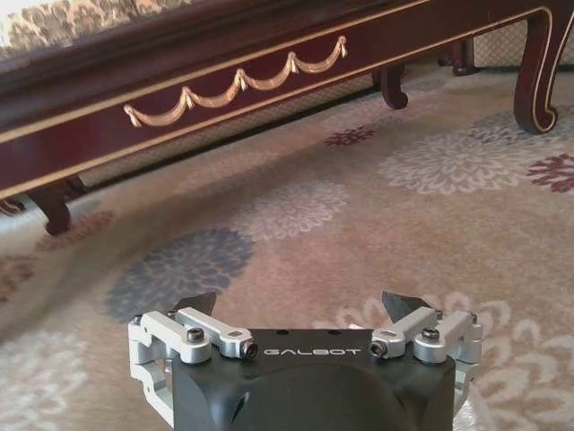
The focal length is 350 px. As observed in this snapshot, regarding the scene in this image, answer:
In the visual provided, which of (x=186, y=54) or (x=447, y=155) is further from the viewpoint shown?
(x=447, y=155)

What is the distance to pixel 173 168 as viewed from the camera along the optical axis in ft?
5.771

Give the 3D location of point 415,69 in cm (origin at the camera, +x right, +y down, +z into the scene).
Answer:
(86.7, -97.5, 227.5)

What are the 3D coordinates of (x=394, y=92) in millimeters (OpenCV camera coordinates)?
(494, -559, 1551)

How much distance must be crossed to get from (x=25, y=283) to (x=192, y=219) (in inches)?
20.59

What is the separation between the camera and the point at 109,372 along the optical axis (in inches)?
24.07

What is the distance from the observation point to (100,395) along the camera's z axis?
1.866 feet

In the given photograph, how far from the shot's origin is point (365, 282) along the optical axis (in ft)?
2.079

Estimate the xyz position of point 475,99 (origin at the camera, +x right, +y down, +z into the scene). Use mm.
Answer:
(764, -474, 1377)

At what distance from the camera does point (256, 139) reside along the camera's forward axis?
179.4 centimetres

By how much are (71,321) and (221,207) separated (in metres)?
0.517

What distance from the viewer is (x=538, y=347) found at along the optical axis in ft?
1.445

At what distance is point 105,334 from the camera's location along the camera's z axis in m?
0.709

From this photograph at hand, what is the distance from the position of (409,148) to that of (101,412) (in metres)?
1.045

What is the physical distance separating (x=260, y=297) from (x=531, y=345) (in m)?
0.429

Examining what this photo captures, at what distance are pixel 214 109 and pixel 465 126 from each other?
2.877 feet

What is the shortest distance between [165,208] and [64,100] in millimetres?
685

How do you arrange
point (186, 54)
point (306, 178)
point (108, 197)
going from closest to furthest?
1. point (186, 54)
2. point (306, 178)
3. point (108, 197)

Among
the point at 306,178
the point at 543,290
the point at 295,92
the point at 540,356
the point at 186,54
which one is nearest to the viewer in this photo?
the point at 540,356

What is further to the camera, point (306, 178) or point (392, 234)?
point (306, 178)

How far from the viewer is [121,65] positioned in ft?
1.984

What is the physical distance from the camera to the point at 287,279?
704 mm

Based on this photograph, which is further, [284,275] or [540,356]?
[284,275]
